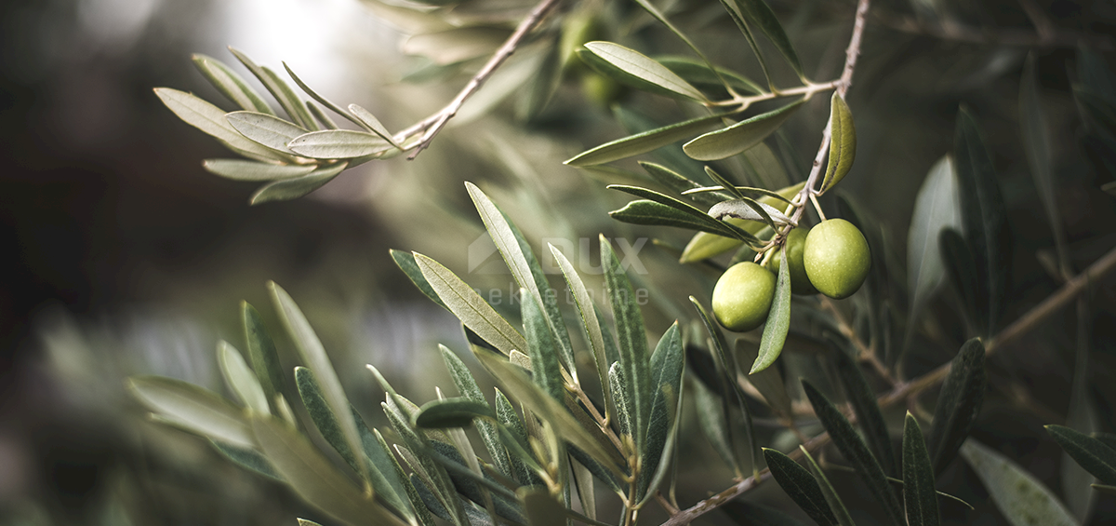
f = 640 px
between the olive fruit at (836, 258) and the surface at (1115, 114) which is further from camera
the surface at (1115, 114)
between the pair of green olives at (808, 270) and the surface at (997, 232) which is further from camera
the surface at (997, 232)
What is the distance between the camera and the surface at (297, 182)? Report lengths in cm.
19.2cm
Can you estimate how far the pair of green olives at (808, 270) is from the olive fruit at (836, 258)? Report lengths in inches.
0.3in
